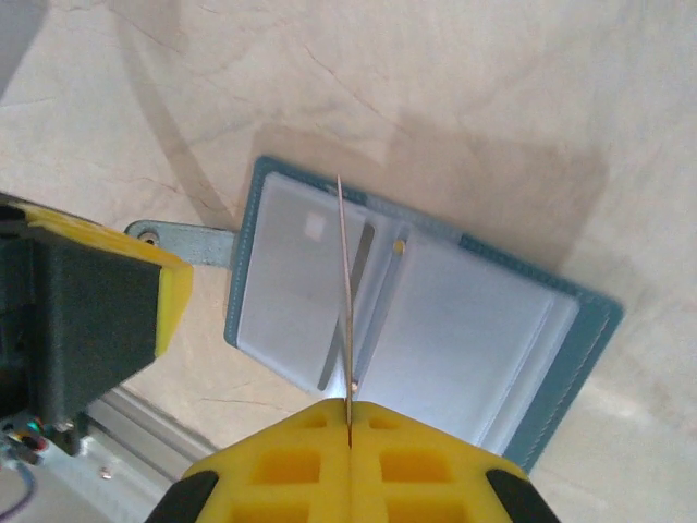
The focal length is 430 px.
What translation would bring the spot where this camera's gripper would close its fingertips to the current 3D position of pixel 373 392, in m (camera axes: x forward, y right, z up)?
(0.085, 0.011, -0.019)

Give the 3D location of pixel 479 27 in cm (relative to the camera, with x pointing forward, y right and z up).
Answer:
(14.6, 4.7, 8.1)

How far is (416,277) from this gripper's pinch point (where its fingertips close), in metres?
0.076

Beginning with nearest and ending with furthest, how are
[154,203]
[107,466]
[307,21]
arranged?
[307,21], [154,203], [107,466]

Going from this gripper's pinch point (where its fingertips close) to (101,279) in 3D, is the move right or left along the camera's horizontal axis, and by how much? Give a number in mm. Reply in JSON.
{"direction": "left", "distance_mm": 75}

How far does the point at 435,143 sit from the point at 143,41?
160mm

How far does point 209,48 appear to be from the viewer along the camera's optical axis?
7.76 inches

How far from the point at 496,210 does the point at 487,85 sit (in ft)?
0.145

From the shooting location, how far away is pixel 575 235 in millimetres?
147

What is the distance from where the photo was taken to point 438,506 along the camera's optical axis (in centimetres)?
5.7

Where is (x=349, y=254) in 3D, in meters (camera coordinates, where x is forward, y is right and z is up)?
(0.179, 0.002, 0.004)

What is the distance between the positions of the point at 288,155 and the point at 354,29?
0.190 ft

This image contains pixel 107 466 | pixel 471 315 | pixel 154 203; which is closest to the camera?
pixel 471 315

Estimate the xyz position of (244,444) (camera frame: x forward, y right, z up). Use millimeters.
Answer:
(72, -17, -30)

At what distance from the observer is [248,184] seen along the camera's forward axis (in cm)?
20.6

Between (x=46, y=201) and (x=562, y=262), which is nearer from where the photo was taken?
(x=562, y=262)

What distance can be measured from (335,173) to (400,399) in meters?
0.097

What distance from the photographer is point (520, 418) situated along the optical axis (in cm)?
16.1

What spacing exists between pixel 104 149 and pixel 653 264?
0.272 meters

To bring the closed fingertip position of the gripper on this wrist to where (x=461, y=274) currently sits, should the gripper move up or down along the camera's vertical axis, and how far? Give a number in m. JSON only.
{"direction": "up", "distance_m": 0.031}

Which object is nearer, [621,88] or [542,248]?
[621,88]

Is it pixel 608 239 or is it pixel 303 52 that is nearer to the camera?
pixel 608 239

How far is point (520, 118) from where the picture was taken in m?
0.147

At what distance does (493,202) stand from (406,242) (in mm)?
35

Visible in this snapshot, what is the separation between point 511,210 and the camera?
15.5cm

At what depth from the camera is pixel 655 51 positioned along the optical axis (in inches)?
4.97

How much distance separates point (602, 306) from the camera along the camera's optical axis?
146 mm
